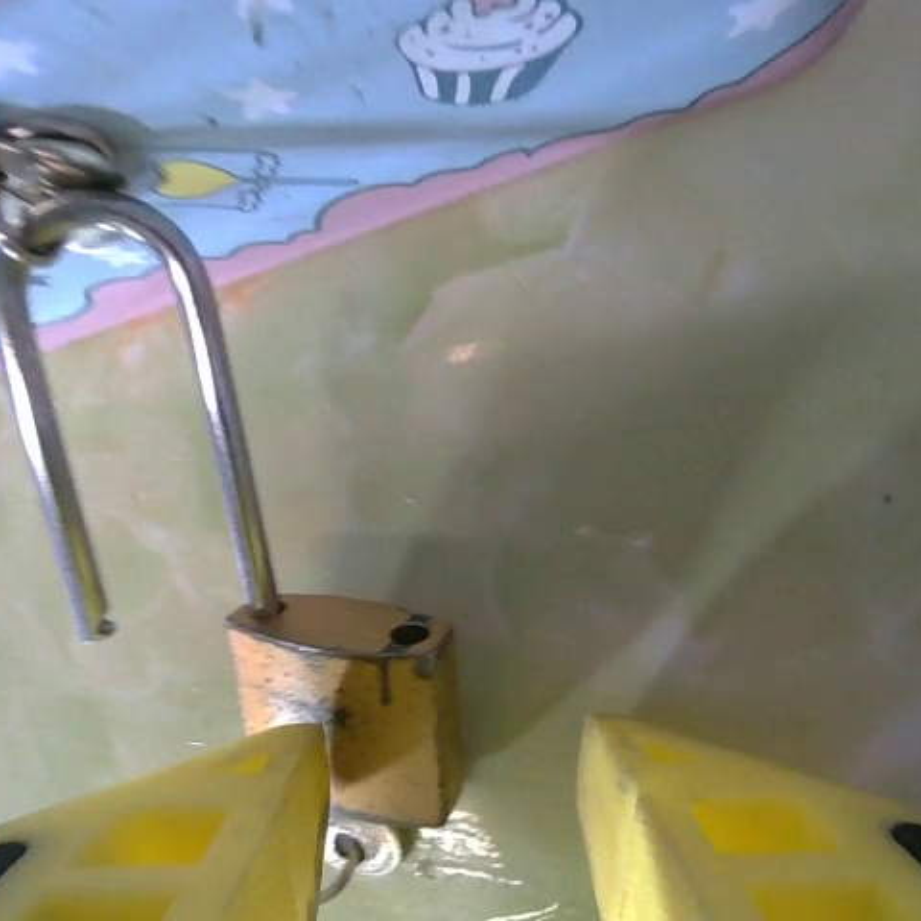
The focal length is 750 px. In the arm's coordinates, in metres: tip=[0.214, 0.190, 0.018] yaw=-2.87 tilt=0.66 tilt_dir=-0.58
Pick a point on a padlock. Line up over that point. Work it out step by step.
Padlock: pixel (346, 707)
Where the gripper would land: (457, 754)
Gap right in the image ≈ -0.012 m
Gap up in the image ≈ 0.006 m
Image right, in the arm's axes = (cos(yaw), sin(yaw)) = (cos(-2.87), sin(-2.87)) = (-0.963, -0.268)
Image up, in the arm's axes = (-sin(yaw), cos(yaw)) = (0.268, -0.963)
Move = gap right × image right + gap up × image up = -0.012 × (-0.963, -0.268) + 0.006 × (0.268, -0.963) = (0.013, -0.003) m
New position = tip + move = (0.214, 0.190) + (0.013, -0.003) = (0.227, 0.187) m
Length of the move = √(0.013² + (-0.003)²) = 0.013 m
Lined up before moving (within 0.02 m)? 0.013 < 0.02, so yes
